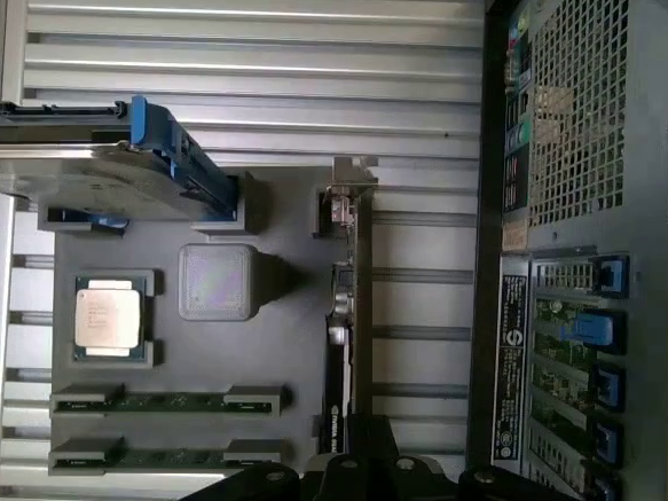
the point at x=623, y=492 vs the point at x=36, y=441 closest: The point at x=623, y=492.
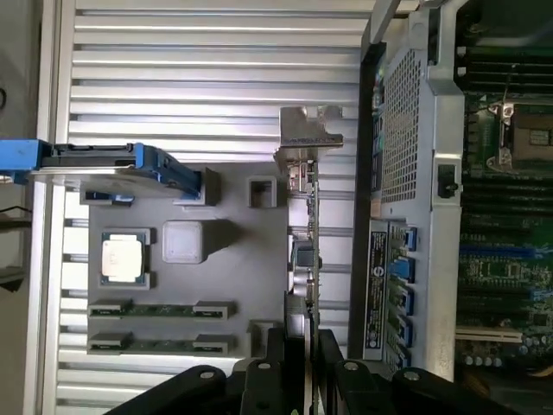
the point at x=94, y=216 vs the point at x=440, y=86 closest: The point at x=440, y=86.
